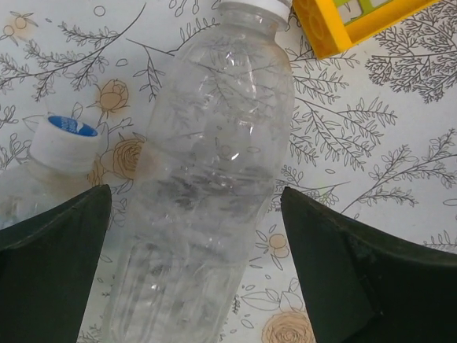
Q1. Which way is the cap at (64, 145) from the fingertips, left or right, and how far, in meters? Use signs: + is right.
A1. -0.06

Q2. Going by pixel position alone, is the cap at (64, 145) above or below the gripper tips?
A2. above

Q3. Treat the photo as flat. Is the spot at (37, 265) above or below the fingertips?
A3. below

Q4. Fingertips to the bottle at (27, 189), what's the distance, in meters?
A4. 0.08

